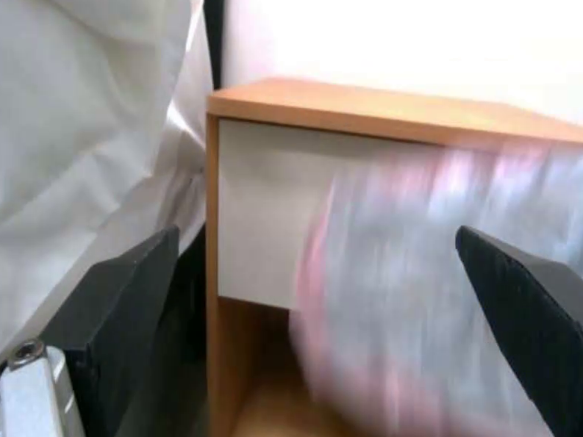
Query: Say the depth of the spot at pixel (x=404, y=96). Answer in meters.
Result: Approx. 0.546 meters
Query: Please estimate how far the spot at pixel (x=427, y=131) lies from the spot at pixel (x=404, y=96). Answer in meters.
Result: Approx. 0.270 meters
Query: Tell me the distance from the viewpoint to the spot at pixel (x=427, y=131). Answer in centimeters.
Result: Approx. 29.7 centimeters
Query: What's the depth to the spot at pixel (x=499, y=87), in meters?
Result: Approx. 0.594 meters
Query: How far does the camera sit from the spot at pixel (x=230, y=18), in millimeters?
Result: Approx. 640 millimeters
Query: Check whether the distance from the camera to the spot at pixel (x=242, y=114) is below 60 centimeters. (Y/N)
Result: Y
